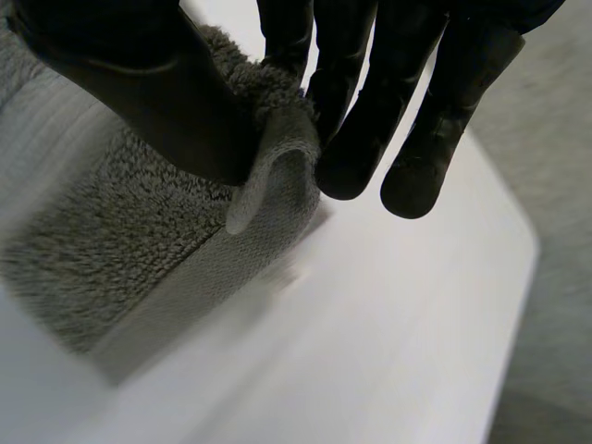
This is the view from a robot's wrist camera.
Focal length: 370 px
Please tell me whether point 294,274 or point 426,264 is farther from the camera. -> point 426,264
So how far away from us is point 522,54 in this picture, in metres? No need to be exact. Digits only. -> 0.54
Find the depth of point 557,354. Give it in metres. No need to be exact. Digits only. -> 0.70
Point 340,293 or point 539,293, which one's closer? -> point 340,293
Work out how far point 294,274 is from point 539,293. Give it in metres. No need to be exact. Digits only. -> 0.61
